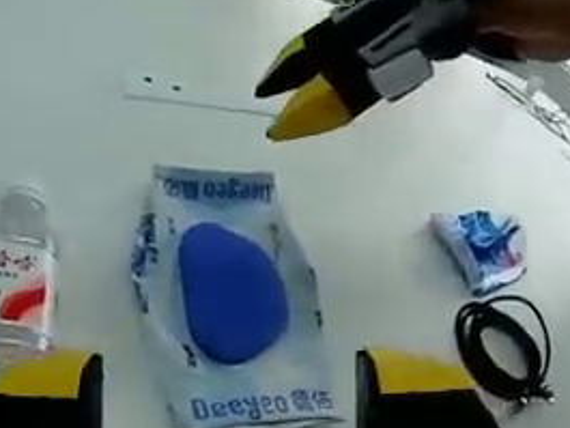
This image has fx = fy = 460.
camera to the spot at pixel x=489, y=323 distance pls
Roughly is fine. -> From the viewpoint of this photo, the spot at pixel x=489, y=323 is 413 mm away.
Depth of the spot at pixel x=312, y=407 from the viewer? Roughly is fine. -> The spot at pixel x=312, y=407 appears at a camera distance of 258 mm.
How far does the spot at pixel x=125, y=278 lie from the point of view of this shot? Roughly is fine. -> Measured from the camera, the spot at pixel x=125, y=278 is 283 mm away.
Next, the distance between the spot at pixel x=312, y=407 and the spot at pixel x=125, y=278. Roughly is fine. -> The distance from the spot at pixel x=312, y=407 to the spot at pixel x=125, y=278 is 145 mm.
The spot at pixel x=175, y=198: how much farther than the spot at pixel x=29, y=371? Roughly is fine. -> The difference in camera distance, the spot at pixel x=175, y=198 minus the spot at pixel x=29, y=371, is 256 mm.
